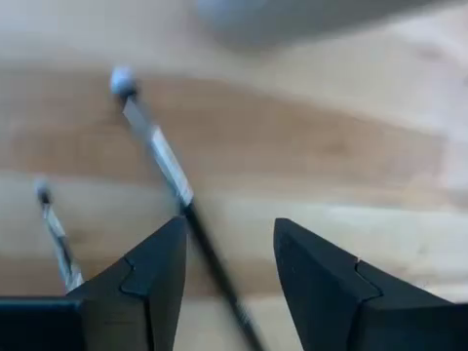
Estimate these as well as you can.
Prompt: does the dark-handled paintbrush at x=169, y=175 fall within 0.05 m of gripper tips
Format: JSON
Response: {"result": true}

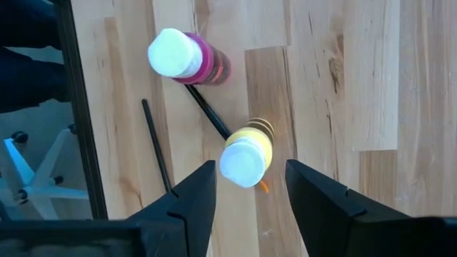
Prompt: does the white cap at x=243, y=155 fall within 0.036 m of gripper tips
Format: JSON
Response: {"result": true}

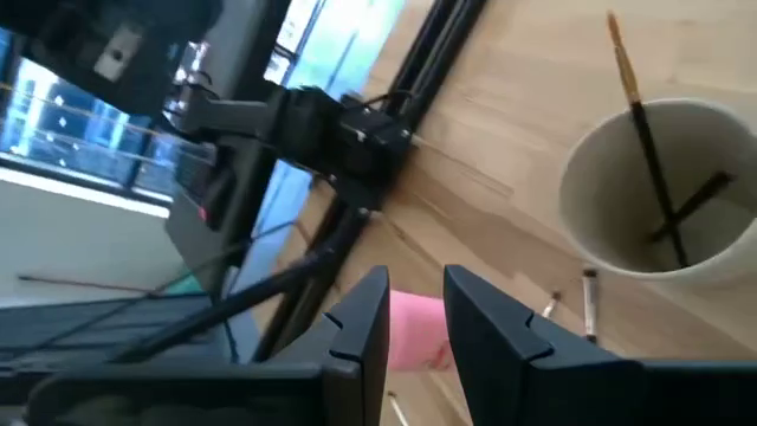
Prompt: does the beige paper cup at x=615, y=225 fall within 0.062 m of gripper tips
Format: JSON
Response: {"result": false}

